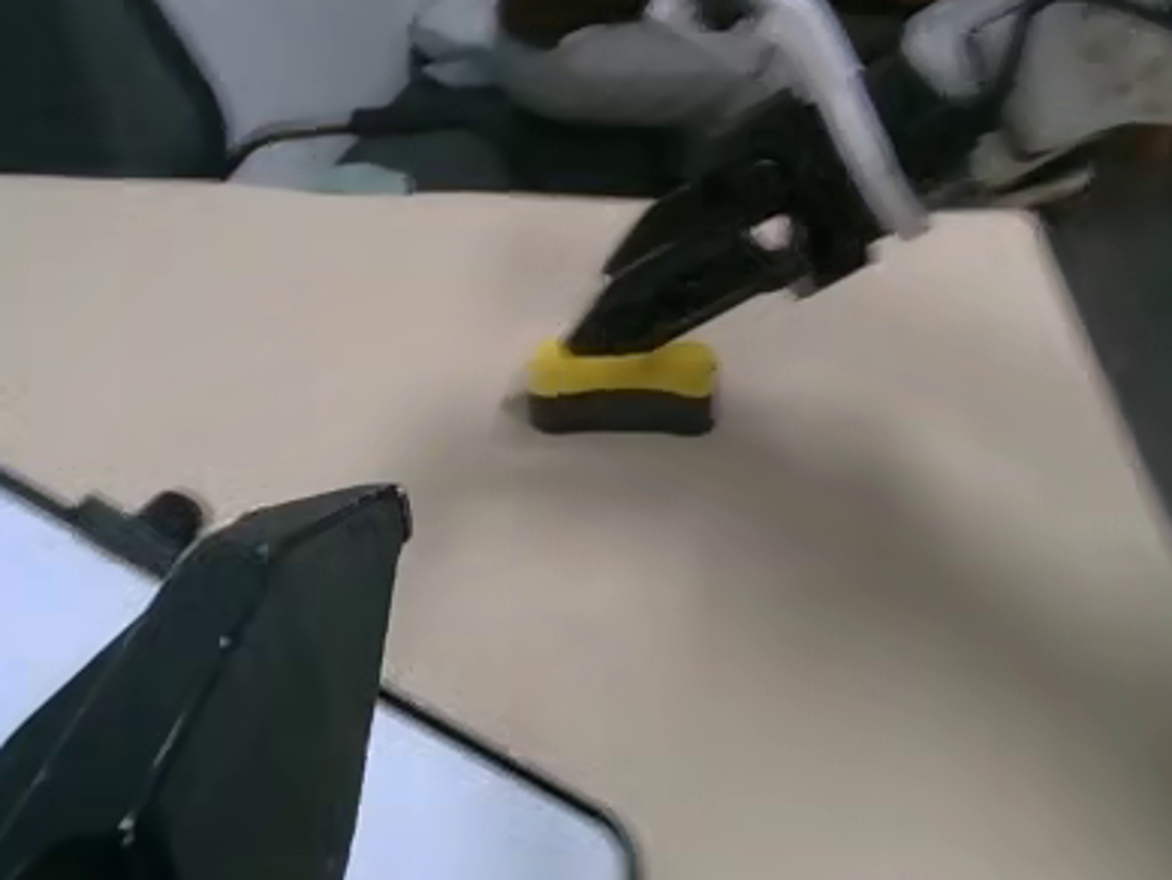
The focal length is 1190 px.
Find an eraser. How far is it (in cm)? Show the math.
Location: (619, 384)
Endpoints: (525, 388), (715, 388)
Apparent span = 715 - 525 = 190 px
True span ~ 6.7 cm
Depth = focal length * true span / apparent span = 1190 * 6.7 / 190 = 42.0 cm
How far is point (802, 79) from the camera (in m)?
0.35
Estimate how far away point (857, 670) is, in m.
0.33
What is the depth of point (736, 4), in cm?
34.2
